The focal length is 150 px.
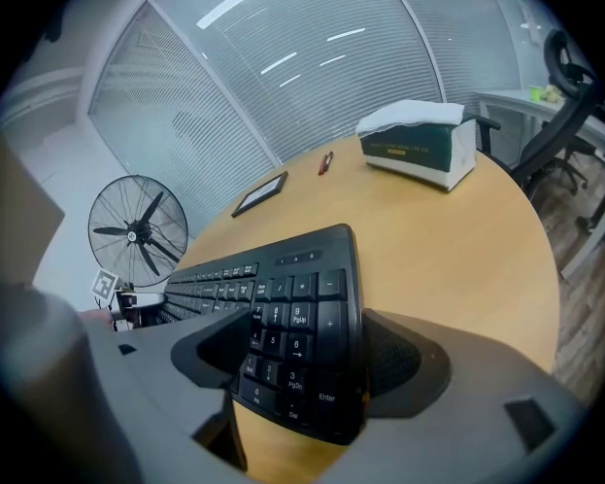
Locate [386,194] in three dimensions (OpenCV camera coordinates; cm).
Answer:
(11.4, -6.3, 17.6)

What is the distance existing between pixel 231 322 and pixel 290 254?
0.065 meters

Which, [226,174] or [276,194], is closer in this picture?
[276,194]

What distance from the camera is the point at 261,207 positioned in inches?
15.50

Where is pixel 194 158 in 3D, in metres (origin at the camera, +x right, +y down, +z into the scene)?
(-0.687, -0.523, 0.732)

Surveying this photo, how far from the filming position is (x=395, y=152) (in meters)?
0.160

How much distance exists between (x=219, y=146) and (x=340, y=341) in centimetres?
101.1

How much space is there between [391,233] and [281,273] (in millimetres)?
116

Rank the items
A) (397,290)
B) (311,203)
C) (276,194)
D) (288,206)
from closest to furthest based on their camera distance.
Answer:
(397,290) → (311,203) → (288,206) → (276,194)

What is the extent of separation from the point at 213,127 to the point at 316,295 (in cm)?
99.3

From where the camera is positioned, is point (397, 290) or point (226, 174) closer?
point (397, 290)

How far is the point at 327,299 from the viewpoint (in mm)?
95

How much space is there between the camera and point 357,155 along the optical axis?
314 mm

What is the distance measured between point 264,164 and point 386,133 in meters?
0.785

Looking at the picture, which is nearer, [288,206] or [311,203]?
[311,203]

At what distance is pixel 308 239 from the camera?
11.8cm

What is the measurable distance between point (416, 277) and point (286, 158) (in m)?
0.853

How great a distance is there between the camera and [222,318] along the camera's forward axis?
77 mm

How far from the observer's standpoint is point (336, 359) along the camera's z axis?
0.073 m

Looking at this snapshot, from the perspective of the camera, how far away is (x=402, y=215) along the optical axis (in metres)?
0.143

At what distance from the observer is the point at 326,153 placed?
1.482 ft

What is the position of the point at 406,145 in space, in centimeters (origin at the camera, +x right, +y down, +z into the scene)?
(12.8, -11.8, 13.7)

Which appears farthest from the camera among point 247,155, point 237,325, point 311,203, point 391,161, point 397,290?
point 247,155
